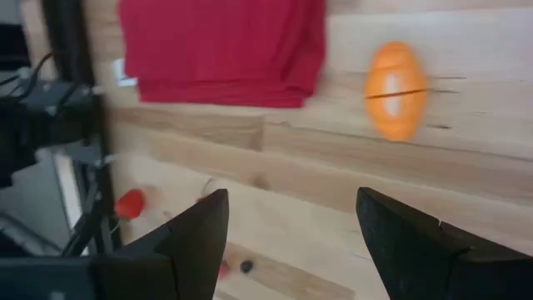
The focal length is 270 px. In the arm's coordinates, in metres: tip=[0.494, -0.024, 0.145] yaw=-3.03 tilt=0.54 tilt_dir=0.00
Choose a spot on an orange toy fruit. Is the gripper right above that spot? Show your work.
Orange toy fruit: at (396, 82)
Where the gripper would land: (369, 127)
Error right in the image ≈ 0.020 m
Error up in the image ≈ 0.041 m
Image right, in the arm's axes = (cos(yaw), sin(yaw)) = (cos(-3.03), sin(-3.03)) = (-0.994, -0.111)
Image up, in the arm's axes = (-sin(yaw), cos(yaw)) = (0.111, -0.994)
Move = error right × image right + error up × image up = 0.020 × (-0.994, -0.111) + 0.041 × (0.111, -0.994) = (-0.015, -0.043) m
Target = tip + move = (0.494, -0.024) + (-0.015, -0.043) = (0.479, -0.067) m
Distance to move = √((-0.015)² + (-0.043)²) = 0.046 m
Lined up (within 0.02 m)? 0.046 ≥ 0.02, so no
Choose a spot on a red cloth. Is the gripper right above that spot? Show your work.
Red cloth: at (230, 52)
Where the gripper would land: (369, 127)
Error right in the image ≈ -0.138 m
Error up in the image ≈ 0.064 m
Image right, in the arm's axes = (cos(yaw), sin(yaw)) = (cos(-3.03), sin(-3.03)) = (-0.994, -0.111)
Image up, in the arm's axes = (-sin(yaw), cos(yaw)) = (0.111, -0.994)
Move = error right × image right + error up × image up = -0.138 × (-0.994, -0.111) + 0.064 × (0.111, -0.994) = (0.144, -0.048) m
Target = tip + move = (0.494, -0.024) + (0.144, -0.048) = (0.638, -0.072) m
Distance to move = √(0.144² + (-0.048)²) = 0.152 m
Lined up (within 0.02 m)? 0.152 ≥ 0.02, so no
